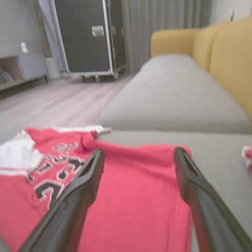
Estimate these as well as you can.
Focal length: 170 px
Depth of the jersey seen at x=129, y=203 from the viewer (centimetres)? Roughly 22.0 cm.
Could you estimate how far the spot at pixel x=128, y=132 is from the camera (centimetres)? It's 43.7 cm away.
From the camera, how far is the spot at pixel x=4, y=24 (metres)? I'd say 2.595 m.
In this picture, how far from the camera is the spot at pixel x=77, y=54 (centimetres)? About 260.8 cm.
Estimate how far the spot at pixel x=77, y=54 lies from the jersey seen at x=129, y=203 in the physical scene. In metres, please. 2.732 m or so.
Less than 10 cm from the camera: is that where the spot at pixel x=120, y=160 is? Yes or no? no
